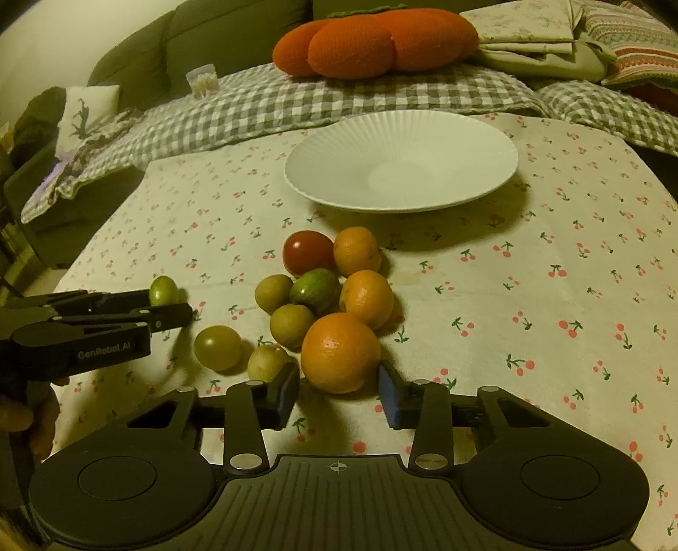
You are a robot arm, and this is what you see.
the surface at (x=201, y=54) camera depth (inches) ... 30.6
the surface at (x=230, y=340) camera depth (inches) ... 7.1
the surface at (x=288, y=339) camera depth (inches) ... 7.1
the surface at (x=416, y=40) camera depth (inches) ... 12.9
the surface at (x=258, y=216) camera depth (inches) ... 11.4
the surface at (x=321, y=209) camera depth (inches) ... 10.8
